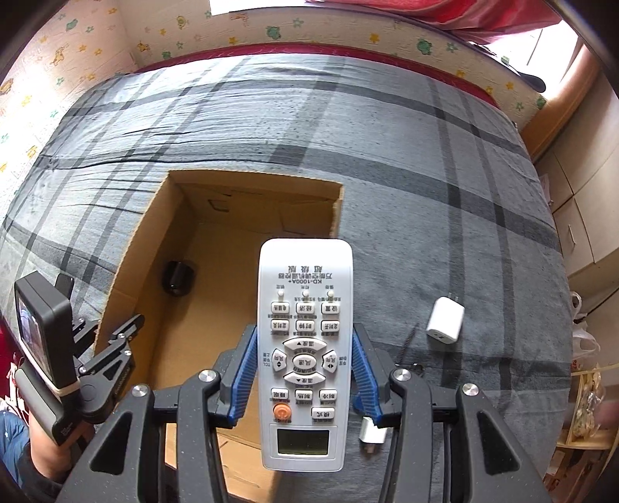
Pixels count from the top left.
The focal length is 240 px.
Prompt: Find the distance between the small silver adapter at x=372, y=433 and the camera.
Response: approximately 216 millimetres

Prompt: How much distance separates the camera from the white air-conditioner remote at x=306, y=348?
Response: approximately 107 millimetres

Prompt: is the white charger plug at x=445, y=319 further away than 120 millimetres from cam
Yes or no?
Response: yes

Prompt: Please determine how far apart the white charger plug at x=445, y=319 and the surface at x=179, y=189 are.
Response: approximately 380 millimetres

